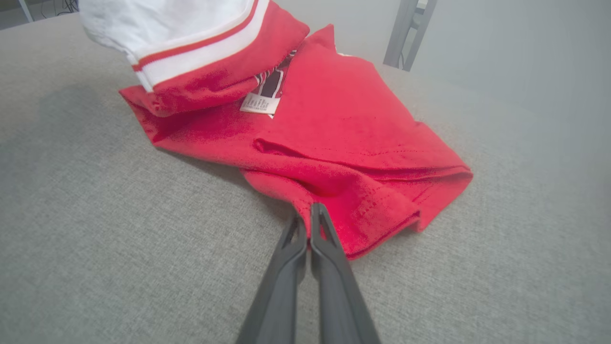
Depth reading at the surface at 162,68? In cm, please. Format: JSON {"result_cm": 13.3}
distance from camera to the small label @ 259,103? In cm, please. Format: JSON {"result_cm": 18.4}
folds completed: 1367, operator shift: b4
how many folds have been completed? 1367 folds have been completed.
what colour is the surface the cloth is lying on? grey
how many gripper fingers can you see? there are two gripper fingers in view.
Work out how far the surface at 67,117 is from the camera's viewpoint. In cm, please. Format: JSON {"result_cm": 18.7}
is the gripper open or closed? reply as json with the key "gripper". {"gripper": "closed"}
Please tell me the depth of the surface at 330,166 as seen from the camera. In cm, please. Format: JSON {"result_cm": 13.7}
